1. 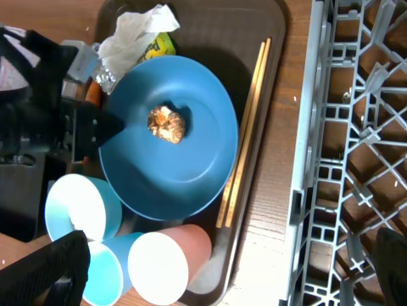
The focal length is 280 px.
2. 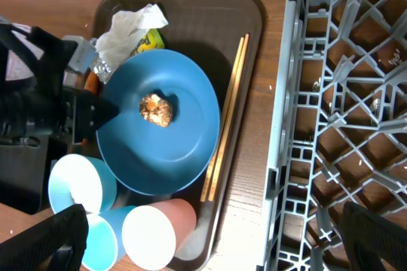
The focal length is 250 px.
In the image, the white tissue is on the left.
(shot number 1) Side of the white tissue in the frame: left.
